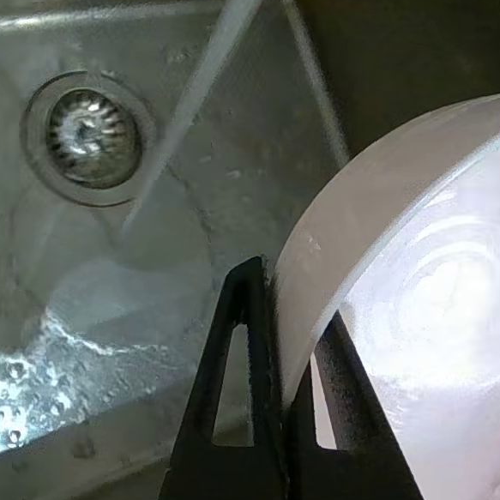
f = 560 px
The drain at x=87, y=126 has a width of 100 millimeters.
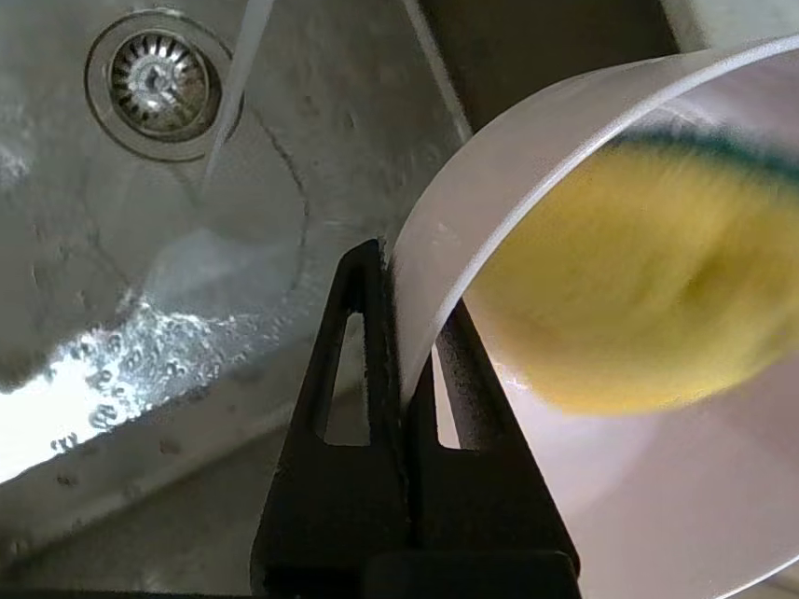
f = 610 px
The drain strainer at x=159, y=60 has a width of 99 millimeters.
